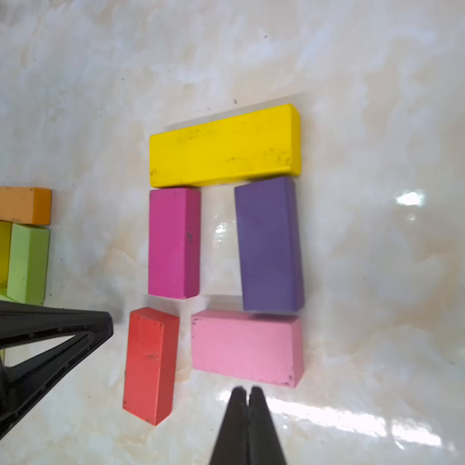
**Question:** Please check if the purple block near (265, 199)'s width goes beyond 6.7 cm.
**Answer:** no

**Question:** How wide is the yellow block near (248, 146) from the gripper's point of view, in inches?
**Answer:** 1.2 in

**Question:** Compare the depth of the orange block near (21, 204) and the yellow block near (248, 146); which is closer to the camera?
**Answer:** the yellow block

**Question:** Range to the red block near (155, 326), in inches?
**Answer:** 7.0 in

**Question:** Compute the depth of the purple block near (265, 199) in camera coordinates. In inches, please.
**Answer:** 5.6 in

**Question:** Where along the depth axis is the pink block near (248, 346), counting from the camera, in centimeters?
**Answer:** 14.8 cm

